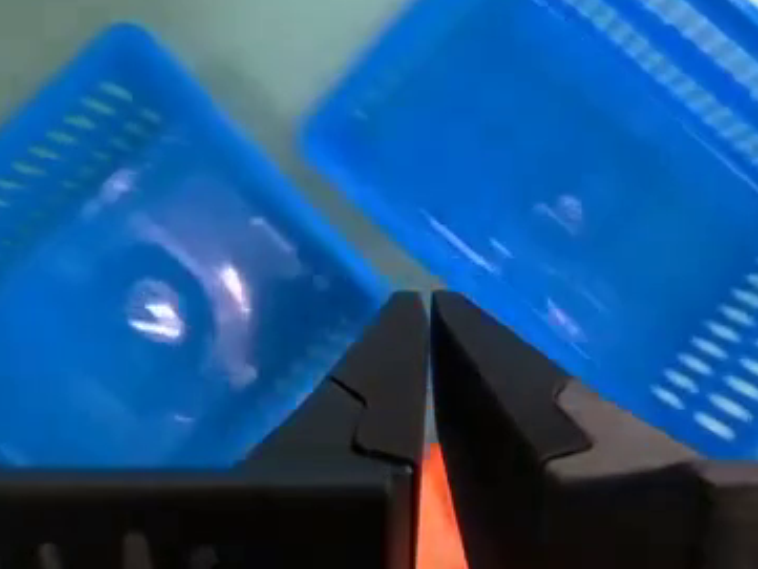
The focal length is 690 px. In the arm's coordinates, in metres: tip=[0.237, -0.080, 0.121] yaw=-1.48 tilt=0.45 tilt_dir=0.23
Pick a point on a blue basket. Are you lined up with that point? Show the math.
Blue basket: pixel (605, 150)
Spot straight below the gripper: (433, 300)
Error right in the picture: about 0.061 m
Error up in the picture: about 0.053 m
Picture right, in the arm's axes = (cos(yaw), sin(yaw)) = (cos(-1.48), sin(-1.48)) = (0.091, -0.996)
Picture up, in the arm's axes = (-sin(yaw), cos(yaw)) = (0.996, 0.091)
Move = error right * picture right + error up * picture up = 0.061 * (0.091, -0.996) + 0.053 * (0.996, 0.091) = (0.058, -0.056) m
Goal = tip + move = (0.237, -0.080) + (0.058, -0.056) = (0.295, -0.136) m
Length of the move = sqrt(0.058^2 + (-0.056)^2) = 0.081 m
Lined up (within 0.02 m)? 0.081 >= 0.02, so no
